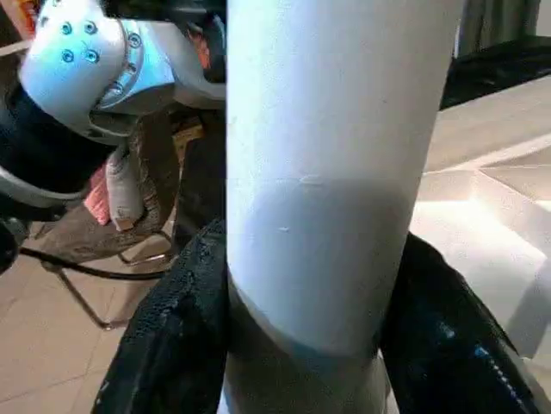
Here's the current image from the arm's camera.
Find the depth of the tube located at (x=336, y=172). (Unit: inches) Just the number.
2.5
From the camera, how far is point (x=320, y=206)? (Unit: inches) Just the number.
2.6
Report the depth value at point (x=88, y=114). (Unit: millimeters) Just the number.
179
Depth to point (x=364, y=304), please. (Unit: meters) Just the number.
0.075
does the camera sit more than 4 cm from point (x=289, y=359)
Yep.
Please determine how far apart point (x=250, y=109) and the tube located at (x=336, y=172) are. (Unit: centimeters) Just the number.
2.0
